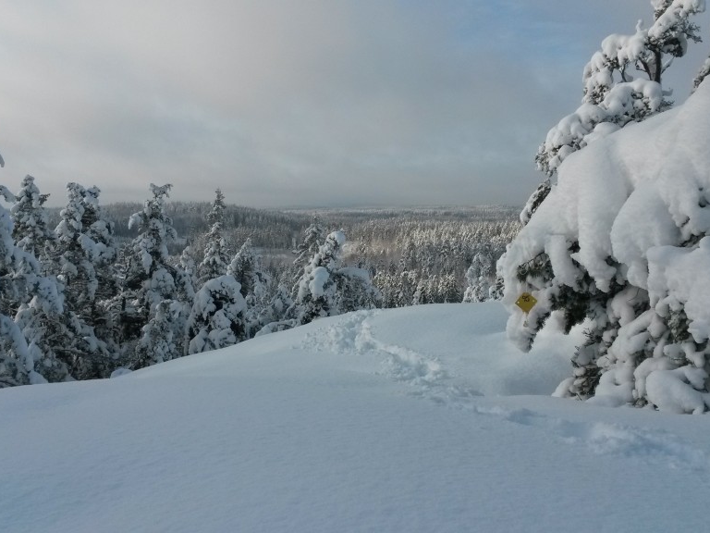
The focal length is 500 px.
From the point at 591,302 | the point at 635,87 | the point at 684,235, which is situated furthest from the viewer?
the point at 635,87

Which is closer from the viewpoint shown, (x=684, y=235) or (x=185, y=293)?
(x=684, y=235)

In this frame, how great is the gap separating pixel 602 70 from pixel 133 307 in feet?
70.2

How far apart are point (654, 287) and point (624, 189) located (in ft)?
4.58

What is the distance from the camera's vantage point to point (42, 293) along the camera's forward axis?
54.6ft

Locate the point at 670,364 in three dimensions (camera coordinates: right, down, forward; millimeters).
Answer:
(3656, 1130, 5797)

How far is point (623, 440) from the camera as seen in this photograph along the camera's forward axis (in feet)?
14.1

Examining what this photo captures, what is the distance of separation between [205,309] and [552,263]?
18.6m

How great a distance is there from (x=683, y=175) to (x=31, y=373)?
57.2 feet

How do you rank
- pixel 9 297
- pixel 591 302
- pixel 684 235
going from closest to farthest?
pixel 684 235 < pixel 591 302 < pixel 9 297

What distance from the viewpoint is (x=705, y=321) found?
208 inches

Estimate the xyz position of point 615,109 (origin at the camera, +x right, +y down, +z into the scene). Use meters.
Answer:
(5.49, -3.30, 10.57)

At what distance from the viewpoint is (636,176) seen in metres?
6.36

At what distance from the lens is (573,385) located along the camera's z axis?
703 cm

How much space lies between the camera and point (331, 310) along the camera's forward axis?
25793 millimetres

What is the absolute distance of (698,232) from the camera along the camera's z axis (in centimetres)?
561

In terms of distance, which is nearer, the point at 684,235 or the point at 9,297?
the point at 684,235

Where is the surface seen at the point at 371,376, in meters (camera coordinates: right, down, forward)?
(0.27, 1.82, 8.36)

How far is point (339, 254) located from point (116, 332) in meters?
11.6

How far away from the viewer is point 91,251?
2111 cm

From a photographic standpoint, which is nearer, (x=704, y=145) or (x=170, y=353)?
(x=704, y=145)

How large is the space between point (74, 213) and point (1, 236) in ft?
22.8

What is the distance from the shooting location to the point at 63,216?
70.0ft
